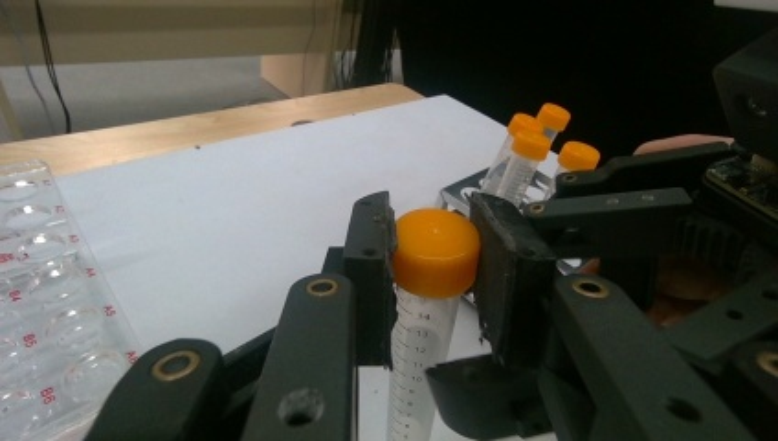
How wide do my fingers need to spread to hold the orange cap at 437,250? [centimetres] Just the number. 1.7
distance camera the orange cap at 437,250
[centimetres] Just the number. 8.2
